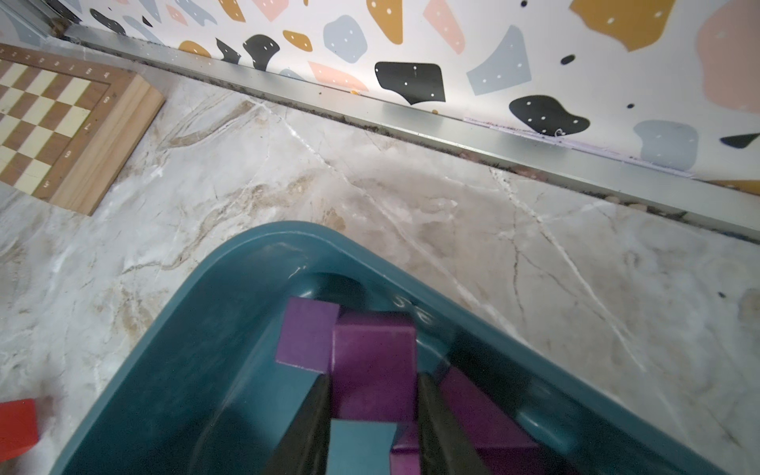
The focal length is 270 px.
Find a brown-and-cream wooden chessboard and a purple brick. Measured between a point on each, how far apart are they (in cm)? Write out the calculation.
Brown-and-cream wooden chessboard: pixel (77, 109), depth ~ 22.6 cm
Purple brick: pixel (373, 339), depth ~ 9.2 cm
Difference across the image ~ 28.5 cm
Depth difference = 22.6 - 9.2 = 13.4 cm
Straight-line distance = sqrt(difference across the image**2 + depth difference**2) = sqrt(28.5**2 + 13.4**2) = 31.5 cm
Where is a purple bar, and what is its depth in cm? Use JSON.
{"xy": [304, 347], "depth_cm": 12.9}
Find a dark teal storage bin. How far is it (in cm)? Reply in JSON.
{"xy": [196, 406], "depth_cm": 14.0}
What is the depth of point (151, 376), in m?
0.113
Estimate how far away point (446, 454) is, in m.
0.061
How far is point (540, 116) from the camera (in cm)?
18.4
